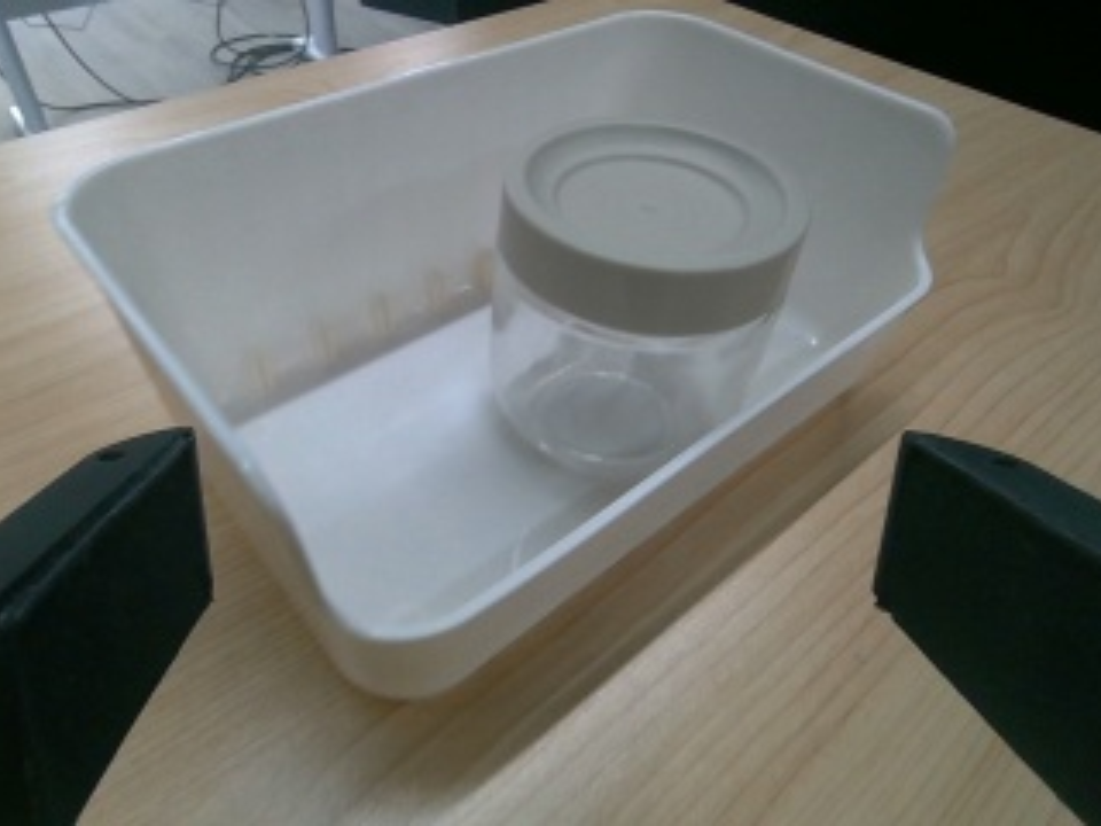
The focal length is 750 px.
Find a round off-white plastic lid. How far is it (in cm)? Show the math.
Location: (651, 218)
Opposite edges: (503, 191), (793, 264)
Apparent size = sqrt((793 - 503)^2 + (264 - 191)^2) = 299 px
Actual size ≈ 7.4 cm
Distance = focal length * actual size / apparent size = 750 * 7.4 / 299 = 18.6 cm
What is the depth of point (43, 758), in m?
0.063
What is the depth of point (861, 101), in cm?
24.0
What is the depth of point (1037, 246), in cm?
34.3
